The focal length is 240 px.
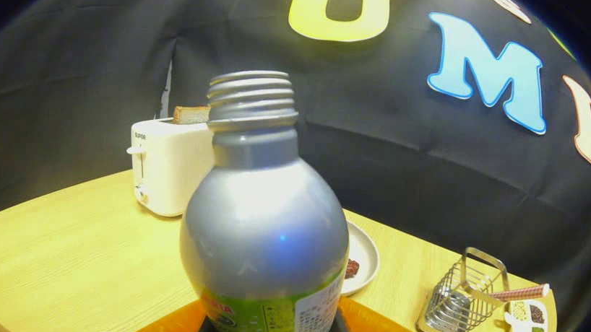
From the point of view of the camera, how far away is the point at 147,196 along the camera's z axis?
13.90 inches

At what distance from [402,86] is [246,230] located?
54.7 cm

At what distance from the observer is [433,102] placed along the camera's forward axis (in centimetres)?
44.6

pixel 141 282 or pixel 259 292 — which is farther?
pixel 141 282

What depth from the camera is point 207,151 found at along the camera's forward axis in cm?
39.8

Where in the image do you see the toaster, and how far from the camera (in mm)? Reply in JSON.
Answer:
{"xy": [167, 170], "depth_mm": 336}

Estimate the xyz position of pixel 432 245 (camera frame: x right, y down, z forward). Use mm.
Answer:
(258, 155, 362)

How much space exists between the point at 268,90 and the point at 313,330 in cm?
10.9

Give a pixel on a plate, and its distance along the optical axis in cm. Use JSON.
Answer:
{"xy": [364, 255], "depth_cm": 30.3}

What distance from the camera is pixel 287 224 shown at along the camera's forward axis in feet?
0.215

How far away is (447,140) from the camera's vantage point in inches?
17.29

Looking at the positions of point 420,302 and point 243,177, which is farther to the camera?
point 420,302

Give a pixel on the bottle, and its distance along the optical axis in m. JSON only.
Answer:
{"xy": [264, 238], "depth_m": 0.062}

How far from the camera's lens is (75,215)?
0.313 m

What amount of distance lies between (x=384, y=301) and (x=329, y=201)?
25.0 cm

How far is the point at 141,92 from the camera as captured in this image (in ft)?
2.620

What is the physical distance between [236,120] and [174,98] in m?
1.077

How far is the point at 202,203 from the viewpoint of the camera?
7.1 cm

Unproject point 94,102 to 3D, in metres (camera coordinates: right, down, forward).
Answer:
(-0.726, -0.324, 0.614)

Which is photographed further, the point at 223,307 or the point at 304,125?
the point at 304,125
